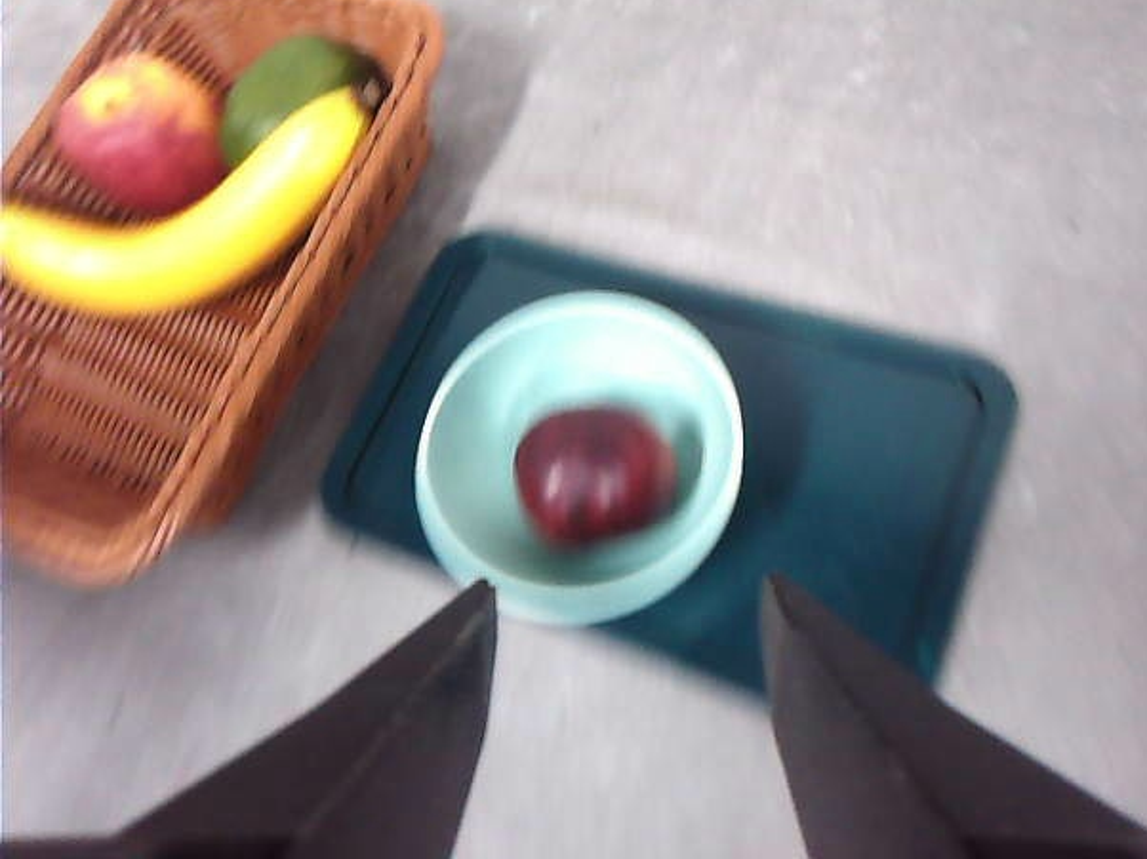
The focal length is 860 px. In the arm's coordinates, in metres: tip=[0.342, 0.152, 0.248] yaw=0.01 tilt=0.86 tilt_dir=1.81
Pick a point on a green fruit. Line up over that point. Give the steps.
Green fruit: pixel (288, 84)
Going straight down, the gripper lands at: (774, 739)
Offset right in the picture ≈ -0.193 m
Offset up in the picture ≈ 0.276 m
Picture right, in the arm's axes = (cos(yaw), sin(yaw)) = (cos(0.01), sin(0.01)) = (1.000, 0.010)
Picture up, in the arm's axes = (-sin(yaw), cos(yaw)) = (-0.010, 1.000)
Move = offset right × picture right + offset up × picture up = -0.193 × (1.000, 0.010) + 0.276 × (-0.010, 1.000) = (-0.196, 0.274) m
New position = tip + move = (0.342, 0.152) + (-0.196, 0.274) = (0.146, 0.426) m
Length of the move = √((-0.196)² + 0.274²) = 0.337 m
Lined up before moving (within 0.02 m)? 0.337 ≥ 0.02, so no
